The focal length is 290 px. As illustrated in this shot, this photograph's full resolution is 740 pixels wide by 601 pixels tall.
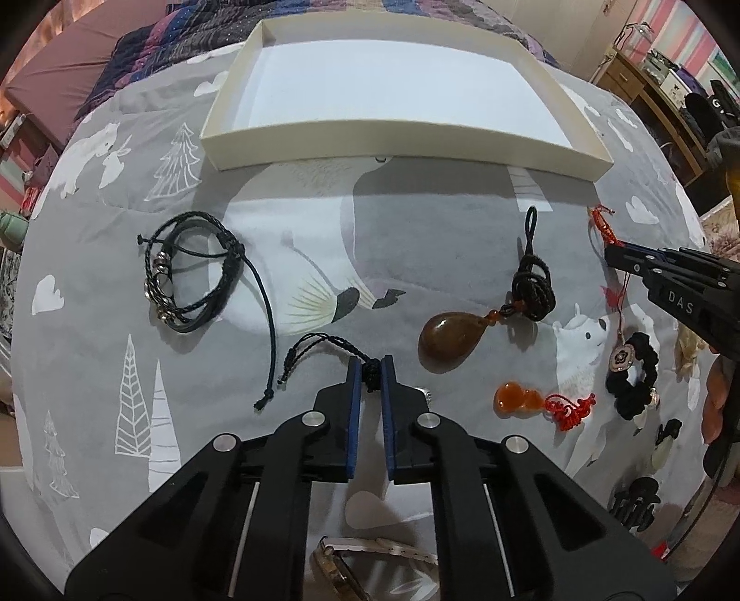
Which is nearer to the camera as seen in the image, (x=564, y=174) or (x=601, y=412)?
(x=601, y=412)

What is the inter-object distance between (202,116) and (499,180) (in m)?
0.25

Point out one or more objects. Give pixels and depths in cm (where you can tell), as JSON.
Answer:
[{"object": "watch", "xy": [370, 561]}, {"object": "black cord", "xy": [372, 374]}, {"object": "grey blanket", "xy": [440, 222], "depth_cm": 16.4}]

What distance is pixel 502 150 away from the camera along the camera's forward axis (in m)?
0.17

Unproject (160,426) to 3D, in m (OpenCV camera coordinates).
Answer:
(-0.118, 0.075, 0.117)

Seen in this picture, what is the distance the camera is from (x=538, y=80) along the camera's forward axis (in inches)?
8.73

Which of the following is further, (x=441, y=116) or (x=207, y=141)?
(x=441, y=116)

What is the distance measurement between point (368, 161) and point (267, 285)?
103 millimetres

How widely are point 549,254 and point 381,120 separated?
0.14 m

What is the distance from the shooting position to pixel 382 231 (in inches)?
6.27

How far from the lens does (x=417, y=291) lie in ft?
0.49

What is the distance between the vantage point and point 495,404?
13.6 centimetres

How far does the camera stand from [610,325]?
155mm

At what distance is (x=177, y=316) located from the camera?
13.2 cm

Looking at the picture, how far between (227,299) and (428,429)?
0.12 meters

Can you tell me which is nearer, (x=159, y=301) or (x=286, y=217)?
(x=159, y=301)

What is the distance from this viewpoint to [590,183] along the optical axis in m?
0.20

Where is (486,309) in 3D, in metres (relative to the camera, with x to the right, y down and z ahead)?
(0.065, 0.008, 0.151)
